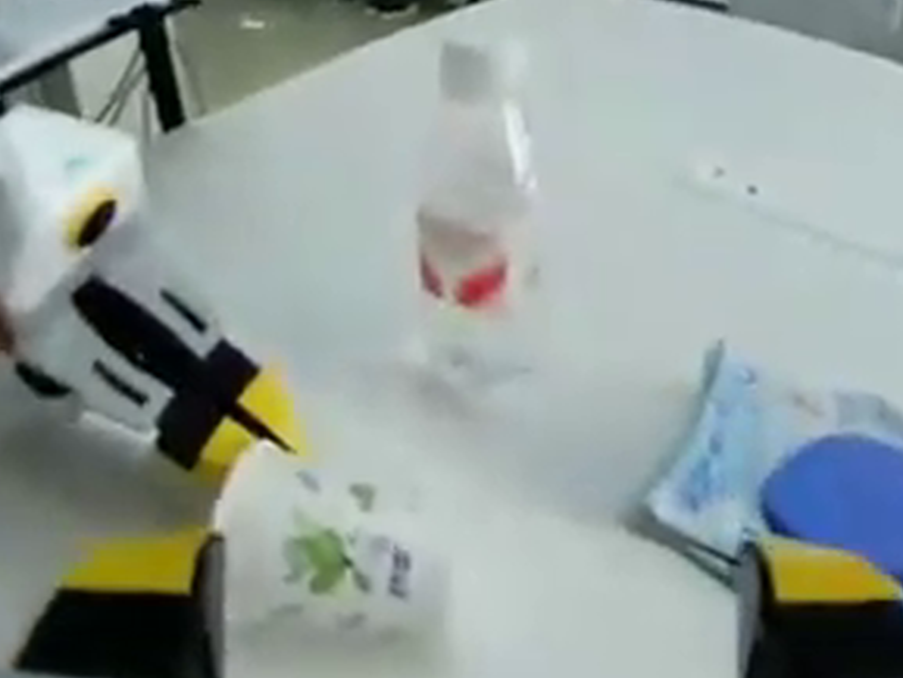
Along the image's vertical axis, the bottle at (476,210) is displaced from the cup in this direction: up.
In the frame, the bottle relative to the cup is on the right.
